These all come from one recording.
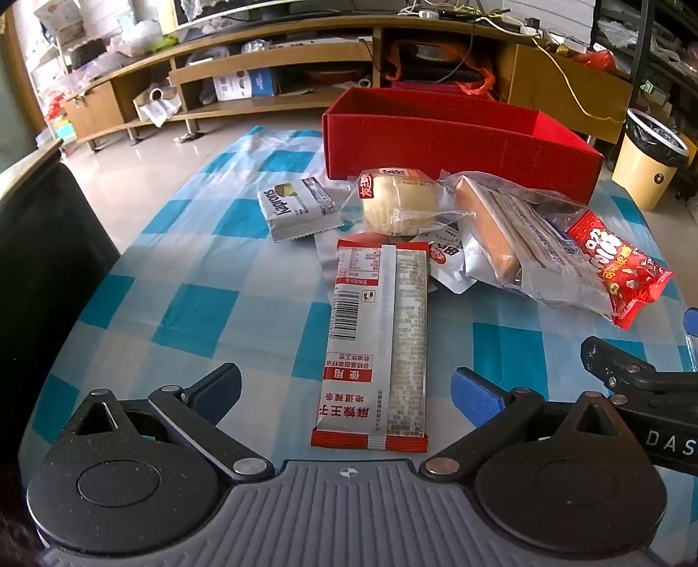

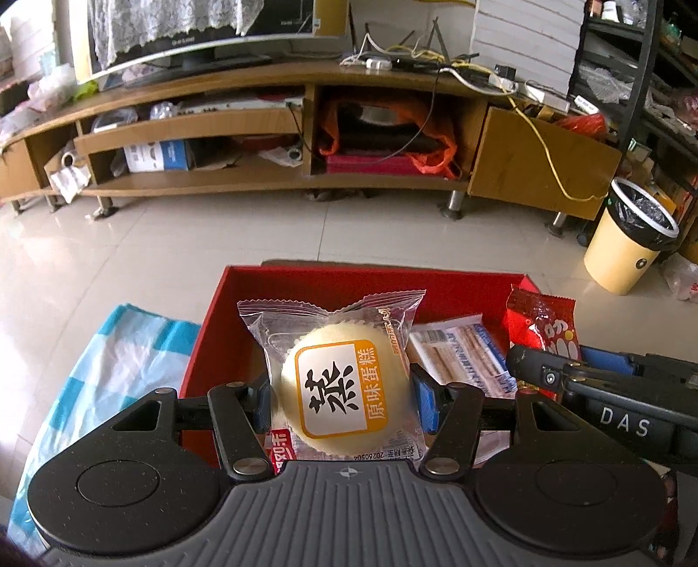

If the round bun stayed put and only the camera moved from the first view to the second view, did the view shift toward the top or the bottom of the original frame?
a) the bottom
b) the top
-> b
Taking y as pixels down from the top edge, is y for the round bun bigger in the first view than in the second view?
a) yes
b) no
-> b
